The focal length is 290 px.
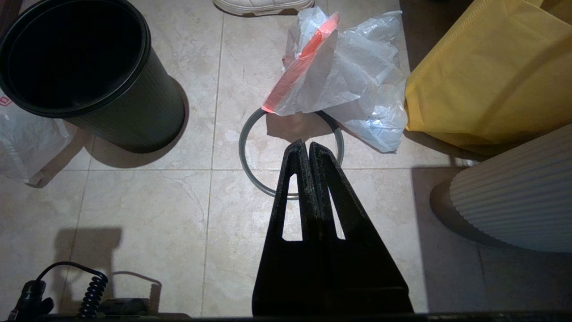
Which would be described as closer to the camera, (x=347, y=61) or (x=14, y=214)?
(x=347, y=61)

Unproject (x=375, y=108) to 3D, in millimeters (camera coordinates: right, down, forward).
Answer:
(199, -117, 638)

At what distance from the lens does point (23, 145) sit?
1.912 feet

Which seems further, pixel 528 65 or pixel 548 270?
pixel 548 270

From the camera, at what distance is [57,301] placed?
623 millimetres

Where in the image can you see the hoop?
(243, 152)

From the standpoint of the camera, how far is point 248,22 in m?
0.82

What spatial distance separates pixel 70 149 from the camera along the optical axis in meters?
0.72

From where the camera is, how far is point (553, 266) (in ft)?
2.09

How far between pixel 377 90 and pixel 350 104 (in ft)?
0.21

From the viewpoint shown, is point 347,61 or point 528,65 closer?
point 528,65

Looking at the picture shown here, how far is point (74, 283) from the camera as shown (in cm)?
63.3

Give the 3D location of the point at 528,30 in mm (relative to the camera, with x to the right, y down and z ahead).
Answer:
(336, -181, 393)

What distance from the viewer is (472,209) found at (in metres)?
0.53

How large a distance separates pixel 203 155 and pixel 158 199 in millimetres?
147

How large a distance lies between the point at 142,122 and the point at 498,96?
2.182 ft

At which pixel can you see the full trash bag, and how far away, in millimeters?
(339, 80), 536 millimeters

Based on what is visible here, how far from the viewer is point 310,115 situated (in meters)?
0.74

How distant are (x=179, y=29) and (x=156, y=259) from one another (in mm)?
621
